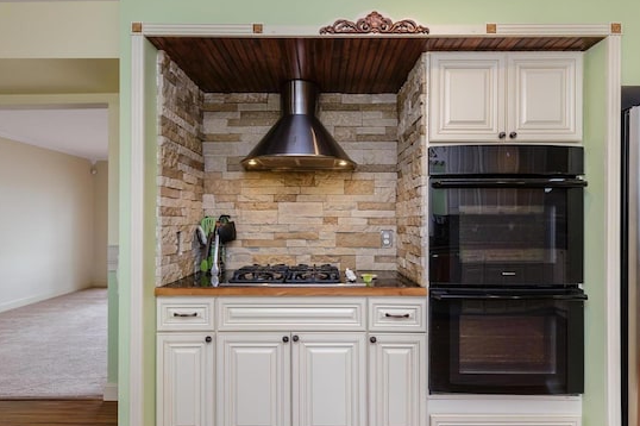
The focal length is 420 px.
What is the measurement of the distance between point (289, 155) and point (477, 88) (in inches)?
42.4

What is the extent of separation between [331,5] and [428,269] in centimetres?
140

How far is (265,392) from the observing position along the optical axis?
216cm

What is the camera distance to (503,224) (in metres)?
2.13

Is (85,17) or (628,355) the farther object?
(85,17)

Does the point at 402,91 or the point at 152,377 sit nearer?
the point at 152,377

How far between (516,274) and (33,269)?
746 centimetres

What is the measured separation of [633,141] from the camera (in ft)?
6.43

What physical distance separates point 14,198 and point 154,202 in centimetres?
584

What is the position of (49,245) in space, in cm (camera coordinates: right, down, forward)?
(-475, 58, 724)

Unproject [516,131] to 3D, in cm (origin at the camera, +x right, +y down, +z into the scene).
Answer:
(101, -42, 216)

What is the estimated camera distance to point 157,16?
6.67 ft

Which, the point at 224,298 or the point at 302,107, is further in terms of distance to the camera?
the point at 302,107

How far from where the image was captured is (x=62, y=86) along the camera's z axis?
298cm

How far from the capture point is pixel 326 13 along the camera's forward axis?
2.04m

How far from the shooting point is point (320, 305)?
2167 millimetres

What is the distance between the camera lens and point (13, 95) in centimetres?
319

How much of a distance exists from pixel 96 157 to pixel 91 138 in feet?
6.96

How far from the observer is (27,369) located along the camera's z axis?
364 cm

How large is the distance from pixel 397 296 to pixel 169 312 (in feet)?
3.90

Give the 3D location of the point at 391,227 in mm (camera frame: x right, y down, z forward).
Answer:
(496, 103, 2880)
